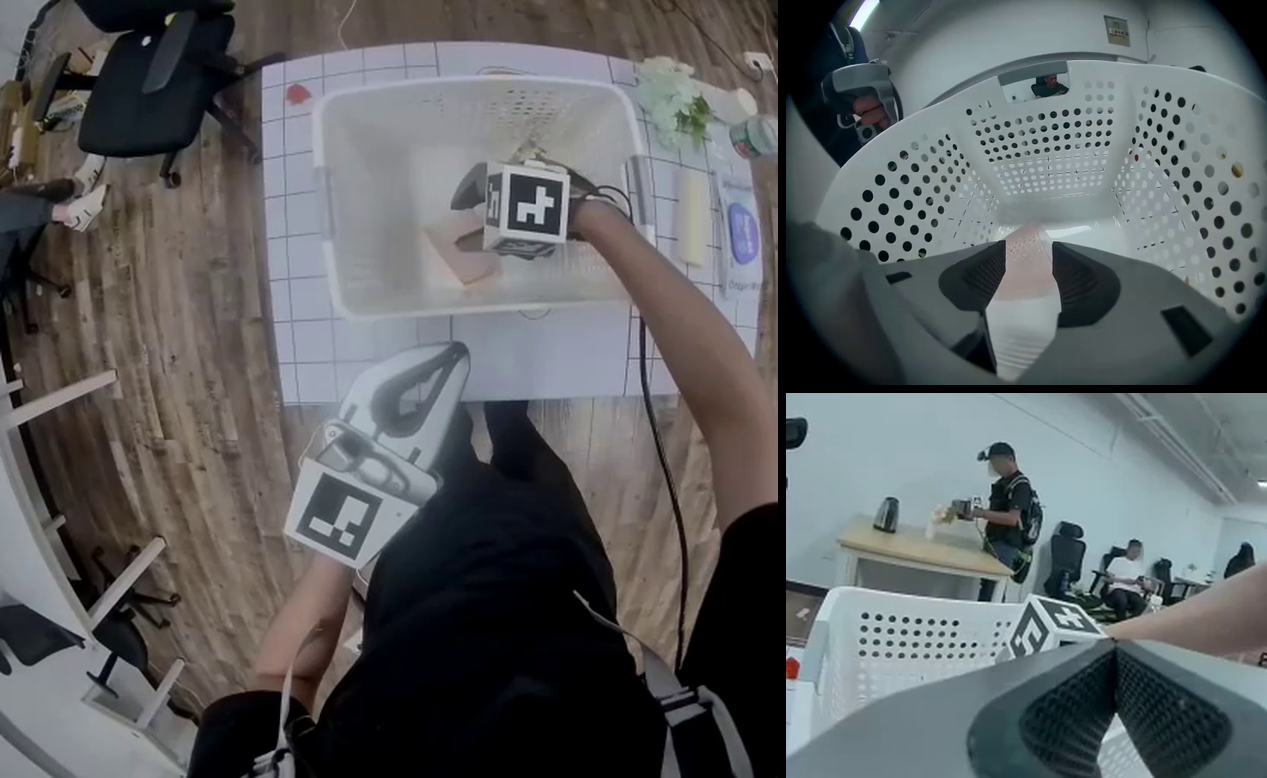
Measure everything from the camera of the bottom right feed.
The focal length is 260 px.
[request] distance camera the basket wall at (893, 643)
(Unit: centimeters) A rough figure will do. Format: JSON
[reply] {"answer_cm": 34}
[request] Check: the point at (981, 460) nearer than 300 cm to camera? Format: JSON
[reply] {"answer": true}
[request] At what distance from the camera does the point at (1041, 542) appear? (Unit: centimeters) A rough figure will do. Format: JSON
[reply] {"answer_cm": 296}
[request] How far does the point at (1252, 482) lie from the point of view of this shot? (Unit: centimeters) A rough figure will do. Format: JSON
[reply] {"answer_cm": 396}
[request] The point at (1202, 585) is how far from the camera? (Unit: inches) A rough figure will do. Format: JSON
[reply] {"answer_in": 167}
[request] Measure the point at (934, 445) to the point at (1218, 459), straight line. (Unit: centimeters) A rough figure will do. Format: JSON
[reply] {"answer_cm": 504}
